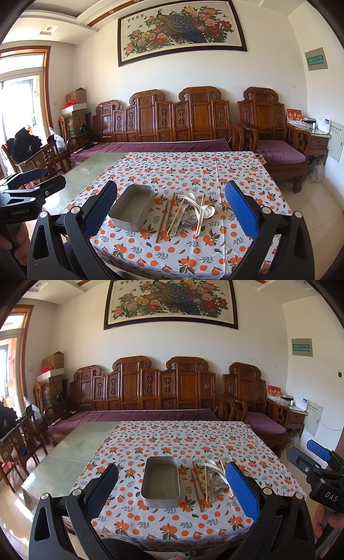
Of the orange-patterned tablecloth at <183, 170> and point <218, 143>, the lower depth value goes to the orange-patterned tablecloth at <183, 170>.
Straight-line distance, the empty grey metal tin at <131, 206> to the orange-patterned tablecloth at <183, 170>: 361 millimeters.
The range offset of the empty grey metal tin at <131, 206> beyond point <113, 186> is 382 millimeters.
